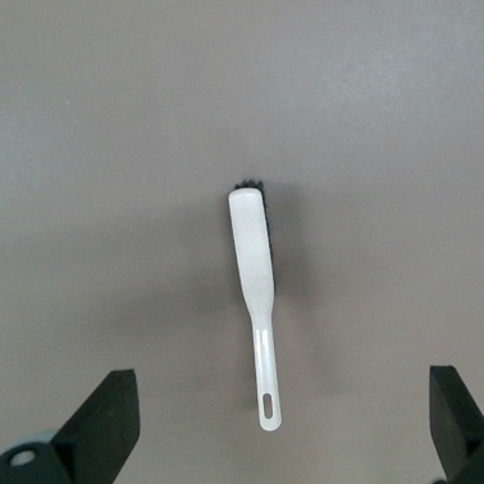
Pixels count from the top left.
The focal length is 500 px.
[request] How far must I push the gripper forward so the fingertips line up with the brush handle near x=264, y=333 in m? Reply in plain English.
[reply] About 0.399 m.
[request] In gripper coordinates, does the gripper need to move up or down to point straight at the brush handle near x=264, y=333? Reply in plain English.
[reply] You'd move down.
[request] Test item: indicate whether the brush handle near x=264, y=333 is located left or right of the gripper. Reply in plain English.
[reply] From what I can see, left.
